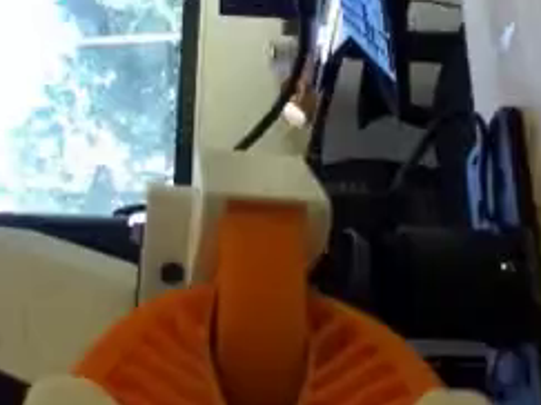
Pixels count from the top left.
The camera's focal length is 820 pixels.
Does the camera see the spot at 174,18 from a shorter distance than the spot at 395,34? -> no
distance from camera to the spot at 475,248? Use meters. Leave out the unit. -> 0.42
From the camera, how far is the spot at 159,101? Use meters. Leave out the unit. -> 2.46
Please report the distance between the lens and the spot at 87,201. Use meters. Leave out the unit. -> 2.36
